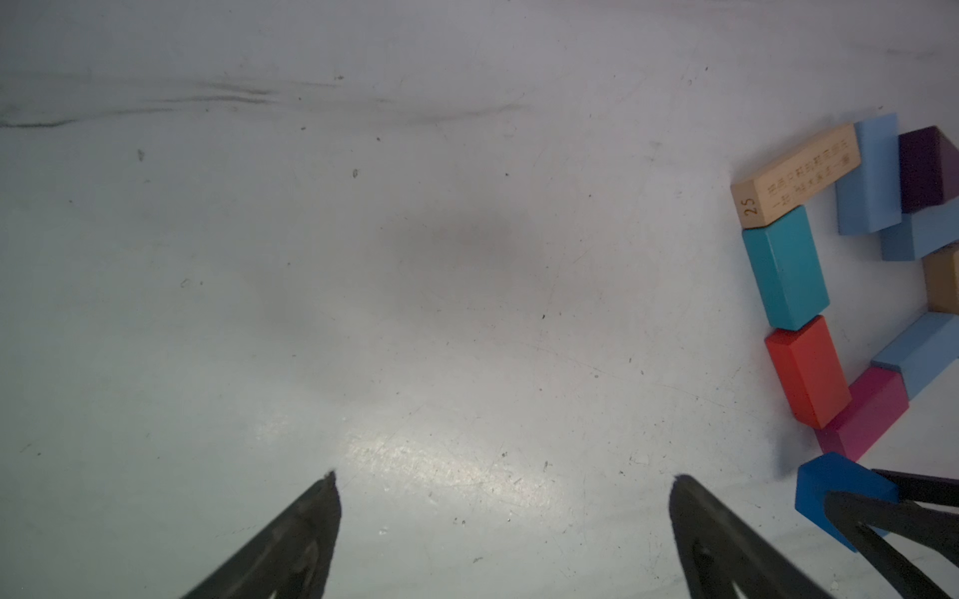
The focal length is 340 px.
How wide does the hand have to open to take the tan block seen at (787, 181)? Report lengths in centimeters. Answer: Side to side, the width of the tan block seen at (787, 181) is about 2.7 cm.
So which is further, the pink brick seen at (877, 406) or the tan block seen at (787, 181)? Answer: Checking the pink brick seen at (877, 406) against the tan block seen at (787, 181), the farther from the camera turns out to be the pink brick.
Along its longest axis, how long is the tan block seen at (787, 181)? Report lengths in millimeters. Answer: In real life, the tan block seen at (787, 181) is about 76 mm long.
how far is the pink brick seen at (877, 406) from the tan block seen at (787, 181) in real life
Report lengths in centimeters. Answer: Going straight from the tan block seen at (787, 181) to the pink brick seen at (877, 406) covers 15.2 cm.
